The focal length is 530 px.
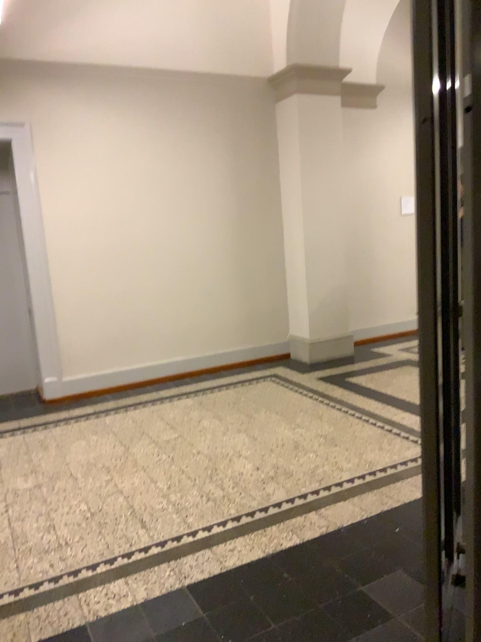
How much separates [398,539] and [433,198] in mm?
1592

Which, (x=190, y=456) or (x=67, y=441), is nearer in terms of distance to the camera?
(x=190, y=456)

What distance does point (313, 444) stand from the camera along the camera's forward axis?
3568 millimetres

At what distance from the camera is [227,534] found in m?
2.55

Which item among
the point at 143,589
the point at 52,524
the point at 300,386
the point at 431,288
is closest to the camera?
the point at 431,288

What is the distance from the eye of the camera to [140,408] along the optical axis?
4.55 metres

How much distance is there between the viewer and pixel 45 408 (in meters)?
4.79

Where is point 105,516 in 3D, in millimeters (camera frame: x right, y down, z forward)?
(-703, 1061, 2795)

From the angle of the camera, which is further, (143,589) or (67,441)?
(67,441)

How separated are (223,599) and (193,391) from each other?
9.59 ft

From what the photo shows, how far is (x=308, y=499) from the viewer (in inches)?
112

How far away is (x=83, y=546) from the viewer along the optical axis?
254cm

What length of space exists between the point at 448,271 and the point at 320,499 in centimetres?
153

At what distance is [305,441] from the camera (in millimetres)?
3617

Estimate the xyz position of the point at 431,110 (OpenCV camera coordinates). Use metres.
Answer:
(0.55, -0.58, 1.53)

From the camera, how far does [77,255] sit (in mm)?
4980

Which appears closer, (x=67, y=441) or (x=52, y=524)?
(x=52, y=524)

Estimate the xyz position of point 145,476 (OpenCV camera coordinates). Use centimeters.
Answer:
(-57, 98, 324)

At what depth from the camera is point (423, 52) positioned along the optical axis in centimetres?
148

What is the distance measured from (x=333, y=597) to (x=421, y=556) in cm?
43

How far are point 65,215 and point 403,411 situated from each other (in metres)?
3.43

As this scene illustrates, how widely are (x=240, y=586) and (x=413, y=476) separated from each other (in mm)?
1329

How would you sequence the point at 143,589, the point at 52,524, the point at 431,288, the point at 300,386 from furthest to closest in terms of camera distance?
1. the point at 300,386
2. the point at 52,524
3. the point at 143,589
4. the point at 431,288
